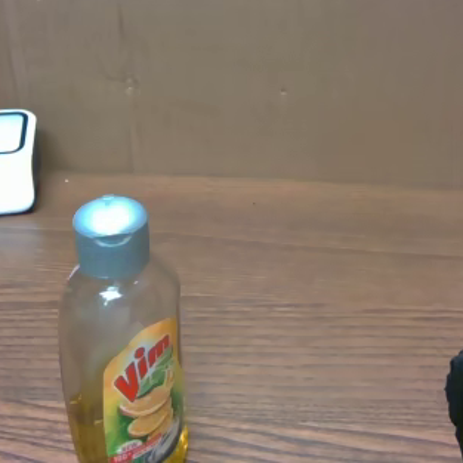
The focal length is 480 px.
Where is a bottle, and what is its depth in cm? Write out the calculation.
Pixel: (120, 309)
Edges: (60, 333), (178, 327)
Apparent span = √((178 - 60)² + (333 - 327)²) = 118 px
Actual span ≈ 5.3 cm
Depth = focal length × actual span / apparent span = 480 × 5.3 / 118 = 21.6 cm
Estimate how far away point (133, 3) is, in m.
0.556
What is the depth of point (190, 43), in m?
0.570
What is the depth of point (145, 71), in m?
0.590
